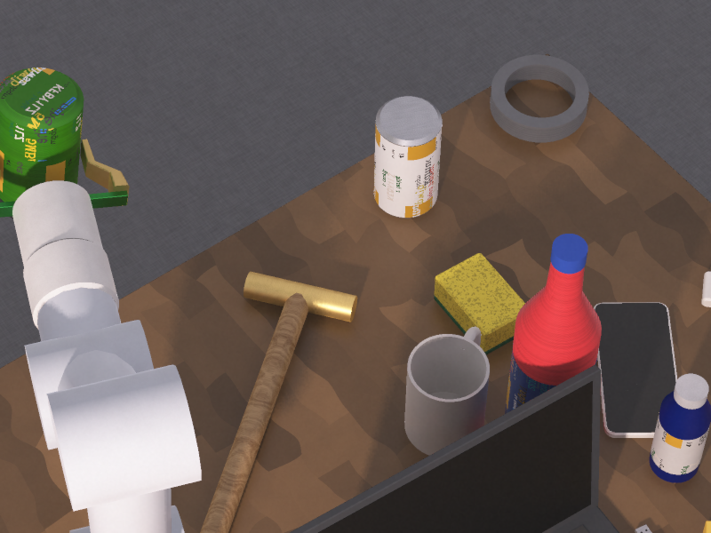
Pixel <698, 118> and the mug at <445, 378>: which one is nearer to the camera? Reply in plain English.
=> Should be the mug at <445, 378>.
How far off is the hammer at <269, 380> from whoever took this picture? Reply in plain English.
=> The depth is 2.02 meters.
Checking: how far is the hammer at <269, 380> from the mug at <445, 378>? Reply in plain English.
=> My estimate is 0.17 meters.
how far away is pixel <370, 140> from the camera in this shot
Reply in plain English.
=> Roughly 3.12 meters.
